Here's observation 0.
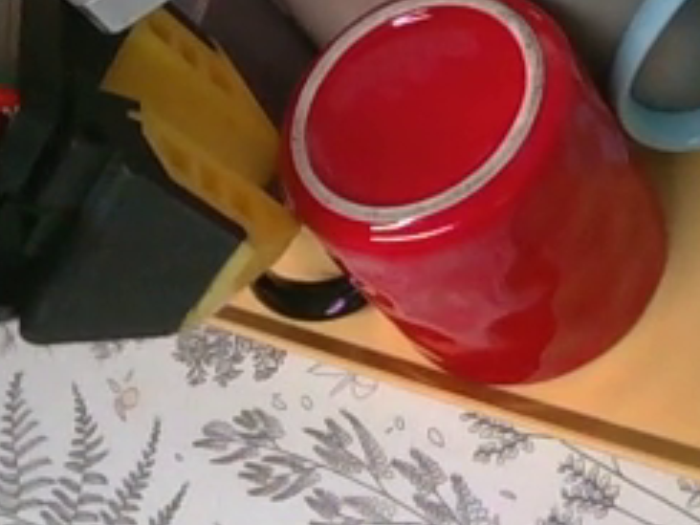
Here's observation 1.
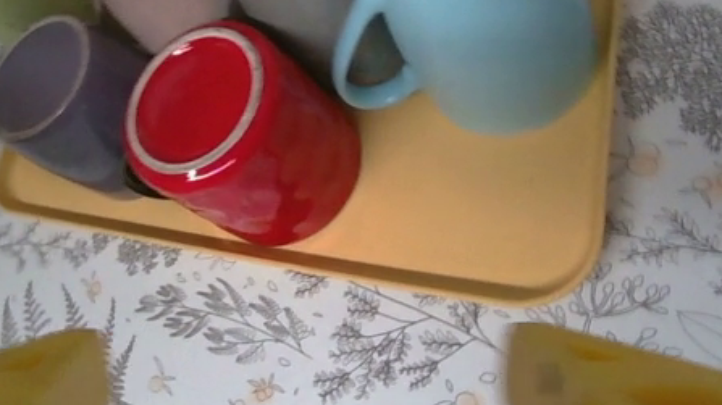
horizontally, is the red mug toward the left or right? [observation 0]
right
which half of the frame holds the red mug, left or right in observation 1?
left
